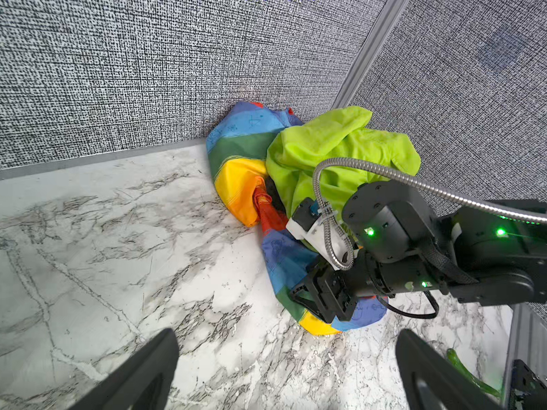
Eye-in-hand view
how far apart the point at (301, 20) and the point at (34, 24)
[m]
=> Approx. 0.43m.
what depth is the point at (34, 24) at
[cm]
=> Approx. 29cm.
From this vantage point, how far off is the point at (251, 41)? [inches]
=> Approx. 18in.
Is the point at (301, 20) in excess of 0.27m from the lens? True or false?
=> True.
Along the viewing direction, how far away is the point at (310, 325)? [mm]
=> Approx. 341mm.
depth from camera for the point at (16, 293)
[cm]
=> Approx. 27cm.
